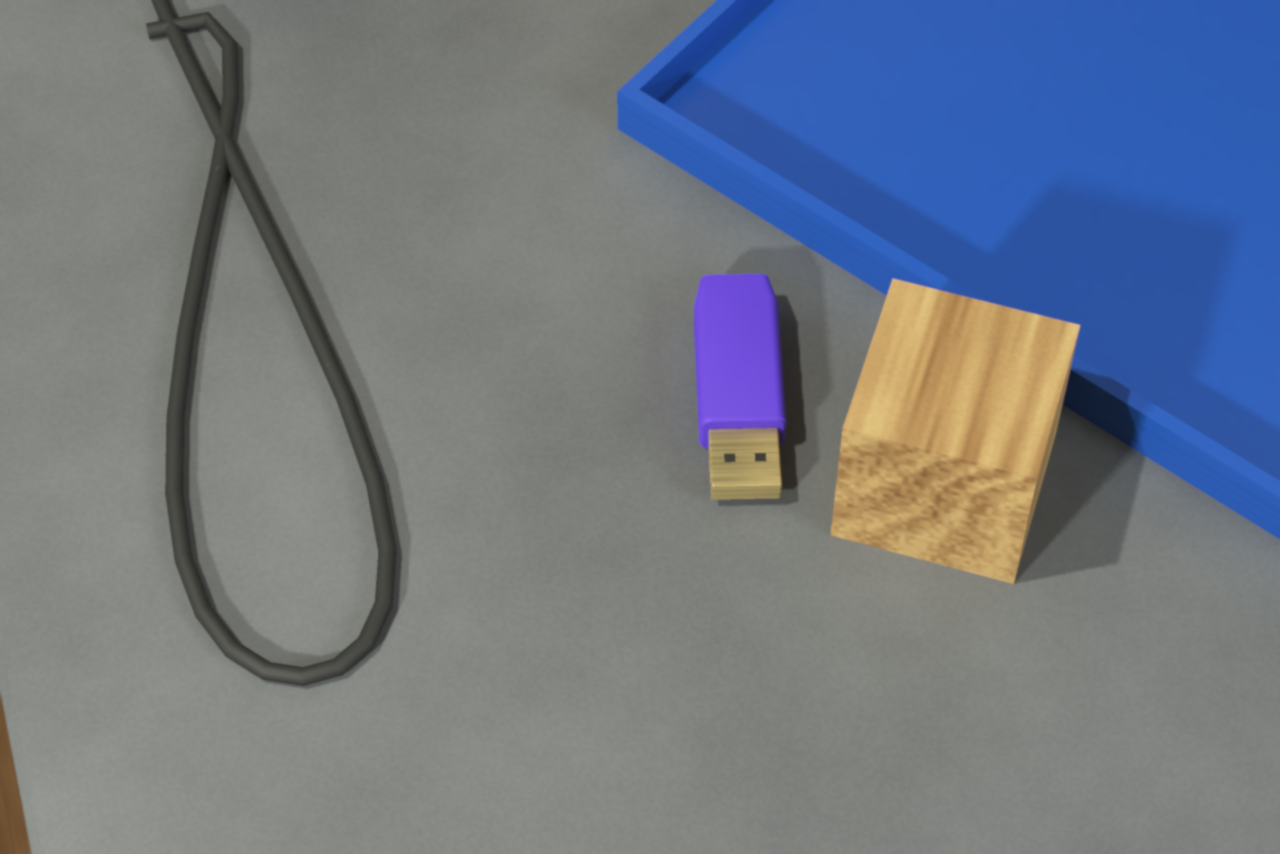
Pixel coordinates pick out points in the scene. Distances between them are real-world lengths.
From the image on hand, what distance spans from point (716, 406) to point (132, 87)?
0.138m

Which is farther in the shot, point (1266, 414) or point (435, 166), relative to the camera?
point (435, 166)

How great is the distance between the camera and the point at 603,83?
53.0cm

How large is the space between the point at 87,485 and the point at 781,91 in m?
0.152

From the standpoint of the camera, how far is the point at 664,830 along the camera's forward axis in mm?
439

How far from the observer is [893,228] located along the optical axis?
19.93 inches

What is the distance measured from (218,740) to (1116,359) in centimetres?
17.1

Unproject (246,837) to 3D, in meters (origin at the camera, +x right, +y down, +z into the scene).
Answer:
(-0.063, 0.065, 0.438)

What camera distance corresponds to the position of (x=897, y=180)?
20.19 inches

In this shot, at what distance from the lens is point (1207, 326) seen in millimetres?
493

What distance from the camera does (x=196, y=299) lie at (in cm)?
49.6

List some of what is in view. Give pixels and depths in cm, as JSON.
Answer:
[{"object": "cube", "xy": [952, 430], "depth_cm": 44.5}]

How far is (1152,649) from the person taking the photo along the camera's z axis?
459 millimetres

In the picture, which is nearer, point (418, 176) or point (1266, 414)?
point (1266, 414)

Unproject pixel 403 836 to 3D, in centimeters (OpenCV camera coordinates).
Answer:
(-3.8, 6.5, 43.8)

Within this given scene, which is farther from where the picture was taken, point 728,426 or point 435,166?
point 435,166

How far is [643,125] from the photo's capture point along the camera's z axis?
20.35 inches

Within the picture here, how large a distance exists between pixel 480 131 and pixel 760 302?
0.233 feet
